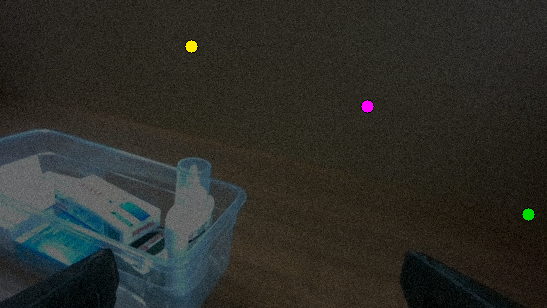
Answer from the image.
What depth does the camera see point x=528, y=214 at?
0.554 m.
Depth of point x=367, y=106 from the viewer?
0.560 m.
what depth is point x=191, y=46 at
0.615 m.
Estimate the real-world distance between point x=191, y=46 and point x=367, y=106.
0.378 m.
